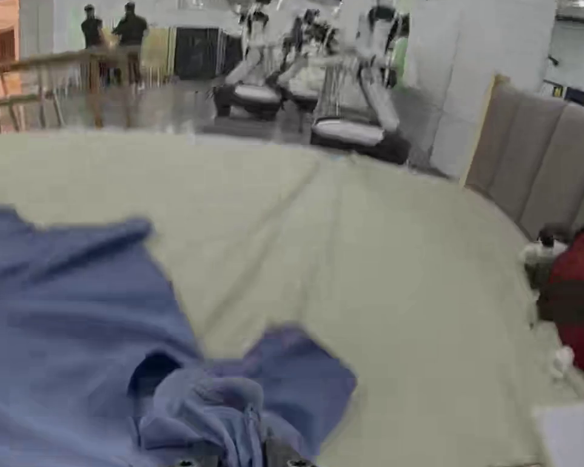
[request] How far does the camera sit from pixel 177,265 (m)? Digits only.
[reply] 0.374
[request] How far away from the viewer does pixel 395,440 sit (m)? Digits only.
[reply] 0.228
[request] distance from camera to pixel 518,120 (m)? Digits only.
[reply] 0.771
